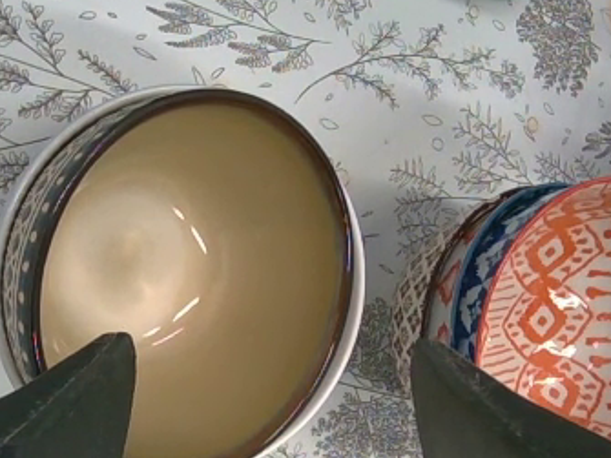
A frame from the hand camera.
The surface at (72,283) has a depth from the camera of 0.222 m.
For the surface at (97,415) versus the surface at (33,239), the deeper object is the surface at (33,239).
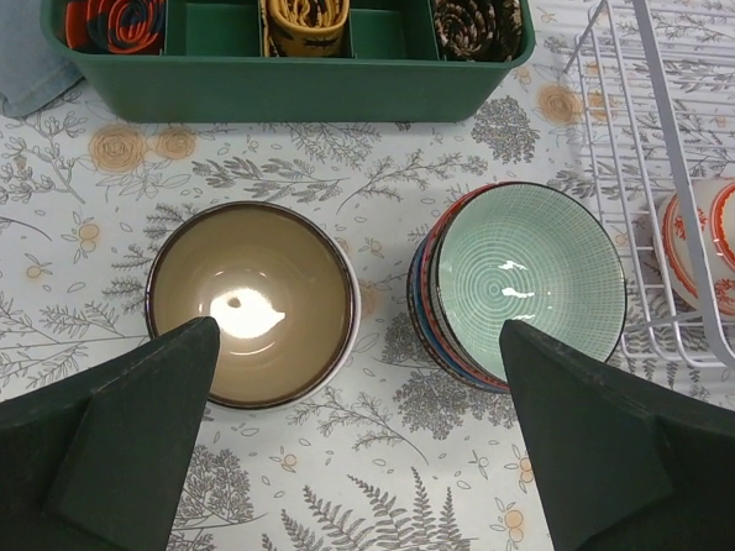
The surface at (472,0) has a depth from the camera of 0.360 m.
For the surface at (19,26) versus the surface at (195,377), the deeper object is the surface at (19,26).
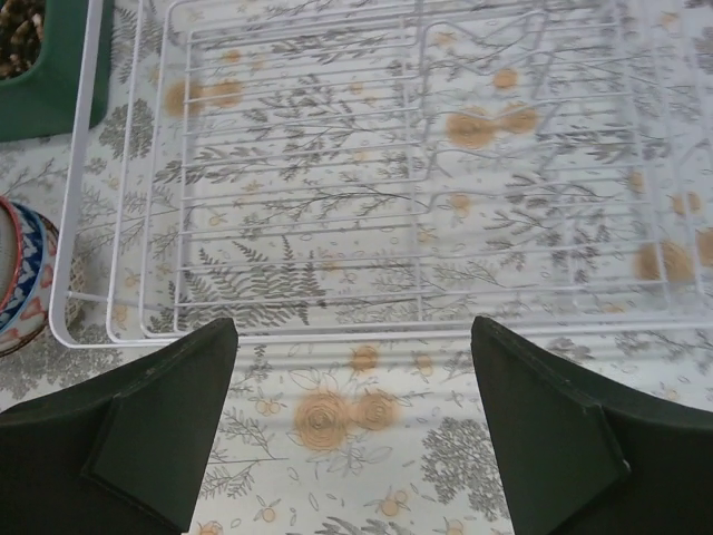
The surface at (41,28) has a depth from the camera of 0.357 m.
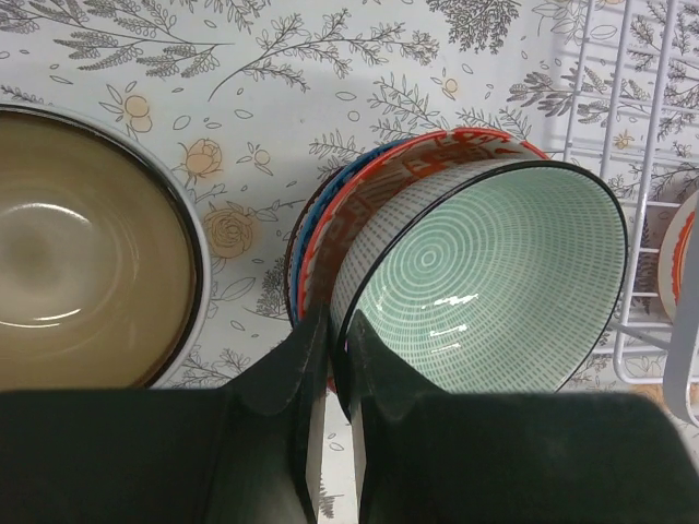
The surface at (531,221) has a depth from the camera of 0.154 m.
